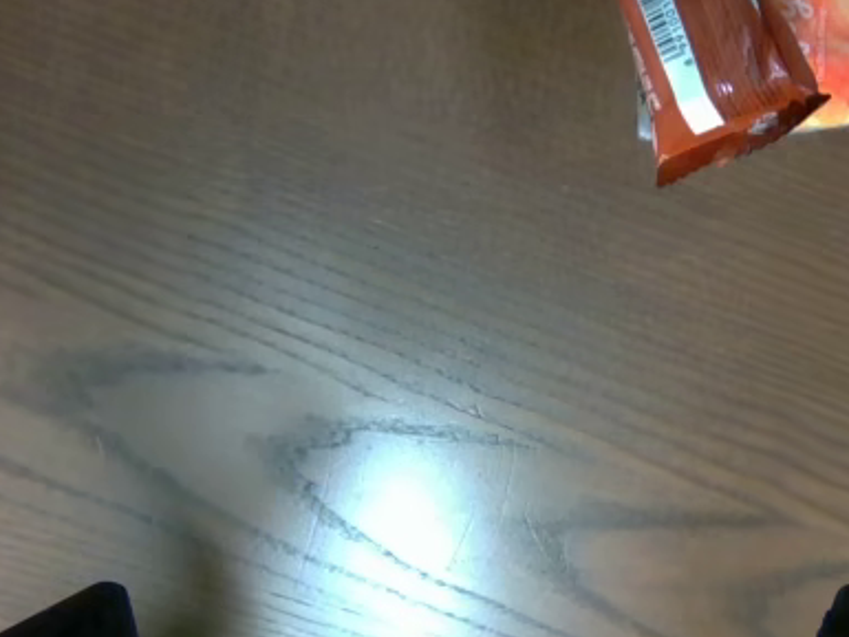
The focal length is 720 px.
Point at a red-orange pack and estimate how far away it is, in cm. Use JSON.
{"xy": [731, 93], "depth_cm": 20.1}
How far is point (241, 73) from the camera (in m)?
0.244
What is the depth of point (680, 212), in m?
0.260
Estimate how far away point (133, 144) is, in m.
0.251
